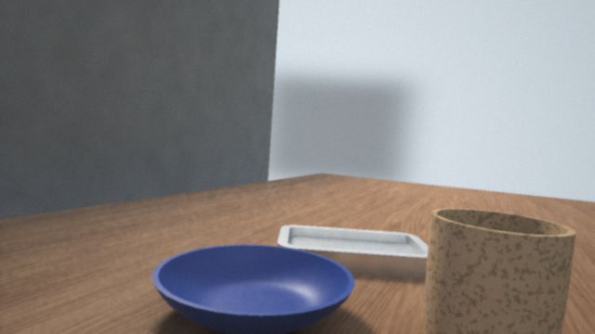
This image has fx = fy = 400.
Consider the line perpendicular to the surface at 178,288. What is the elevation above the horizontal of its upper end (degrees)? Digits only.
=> 49
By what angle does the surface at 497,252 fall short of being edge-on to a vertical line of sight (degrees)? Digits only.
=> 0
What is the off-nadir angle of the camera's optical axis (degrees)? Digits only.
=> 86
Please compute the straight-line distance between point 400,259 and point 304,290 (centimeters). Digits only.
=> 9.5
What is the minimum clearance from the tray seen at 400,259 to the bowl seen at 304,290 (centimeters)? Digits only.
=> 2.7
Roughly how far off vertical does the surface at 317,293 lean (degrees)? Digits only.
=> 57
